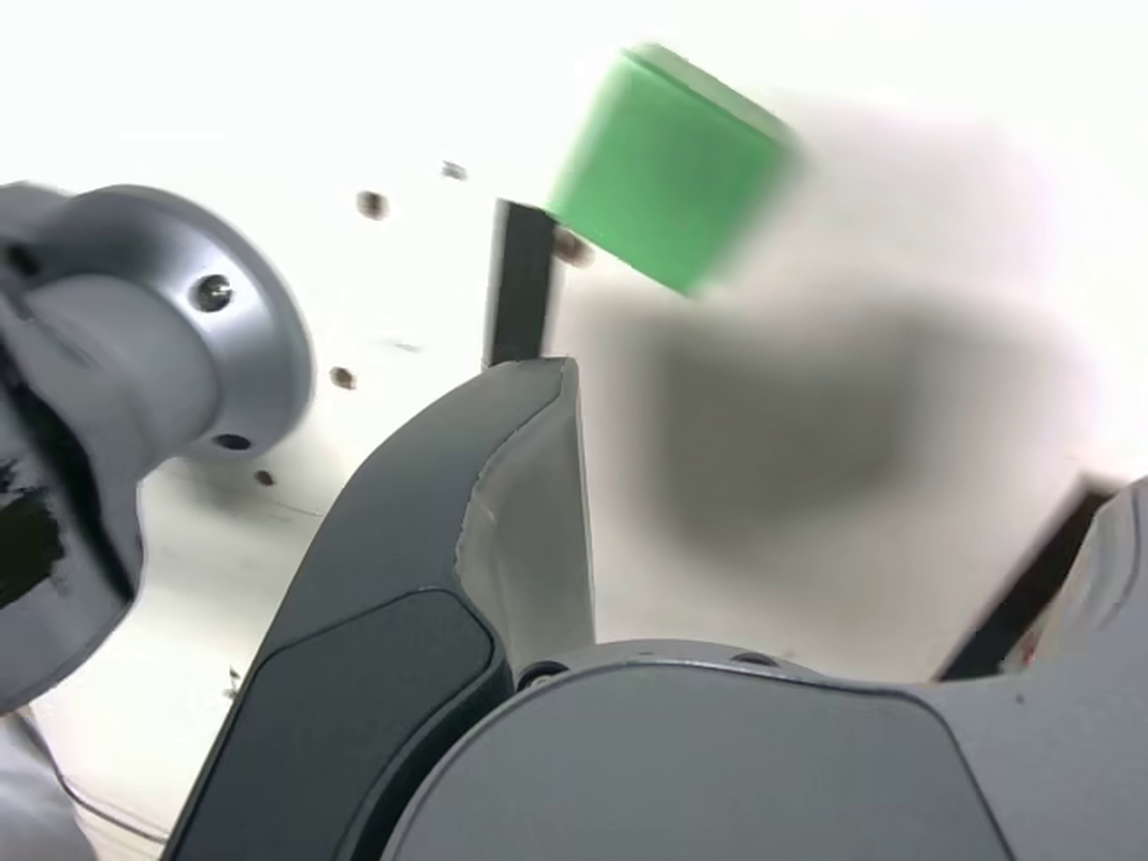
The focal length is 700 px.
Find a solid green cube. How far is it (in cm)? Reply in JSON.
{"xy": [675, 165], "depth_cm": 15.2}
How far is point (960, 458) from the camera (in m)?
0.216
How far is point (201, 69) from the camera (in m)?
0.204
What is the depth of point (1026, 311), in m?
0.189
